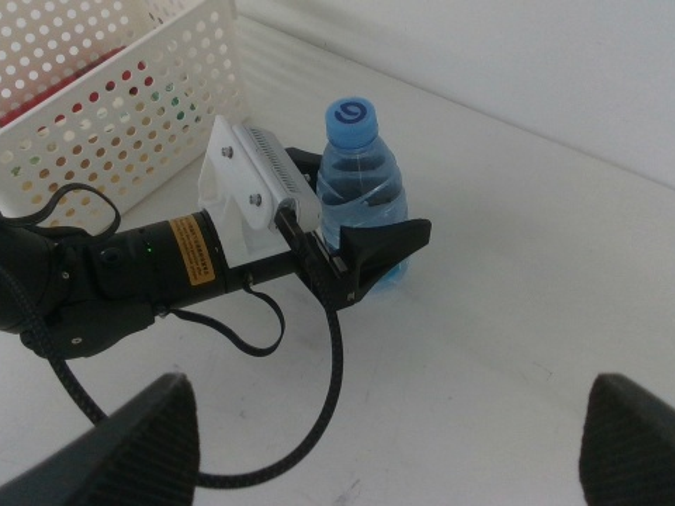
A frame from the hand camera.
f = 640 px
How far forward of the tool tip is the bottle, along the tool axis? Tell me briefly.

Roughly 293 millimetres.

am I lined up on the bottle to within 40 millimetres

yep

